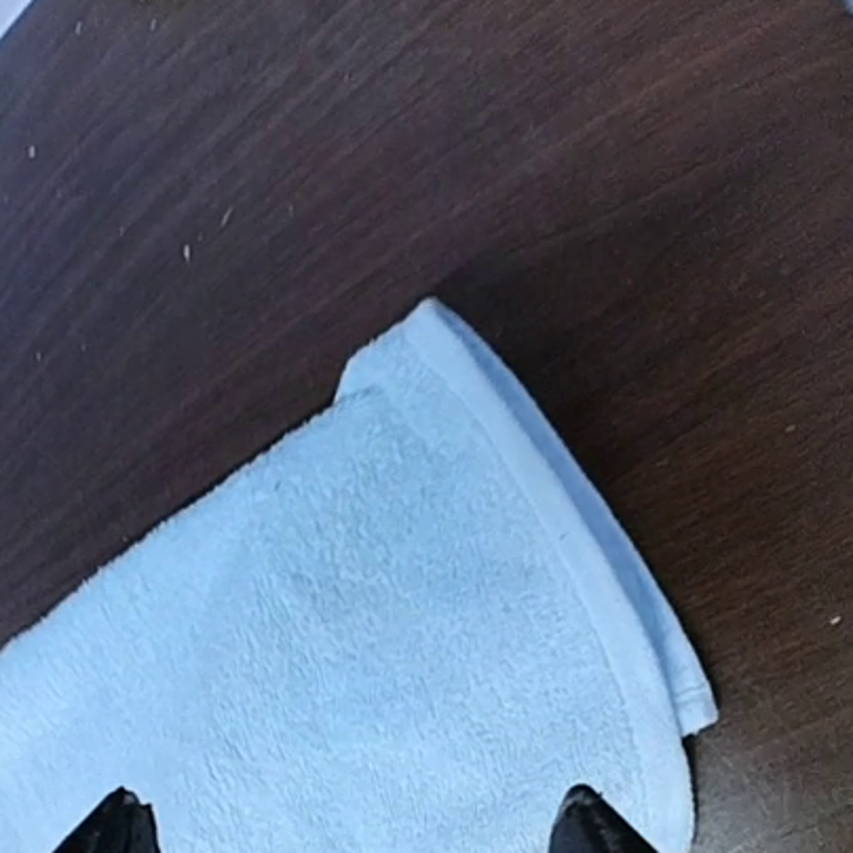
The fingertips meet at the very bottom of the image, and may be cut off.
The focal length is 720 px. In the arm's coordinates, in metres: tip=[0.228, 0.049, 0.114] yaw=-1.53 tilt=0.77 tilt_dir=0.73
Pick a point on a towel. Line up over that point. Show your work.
Towel: at (357, 670)
Going straight down, the gripper lands at: (551, 694)
Error right in the image ≈ -0.056 m
Error up in the image ≈ 0.006 m
Image right, in the arm's axes = (cos(yaw), sin(yaw)) = (cos(-1.53), sin(-1.53)) = (0.041, -0.999)
Image up, in the arm's axes = (-sin(yaw), cos(yaw)) = (0.999, 0.041)
Move = error right × image right + error up × image up = -0.056 × (0.041, -0.999) + 0.006 × (0.999, 0.041) = (0.004, 0.056) m
New position = tip + move = (0.228, 0.049) + (0.004, 0.056) = (0.232, 0.105) m
Distance to move = √(0.004² + 0.056²) = 0.056 m
Lined up before moving (within 0.02 m)? 0.056 ≥ 0.02, so no
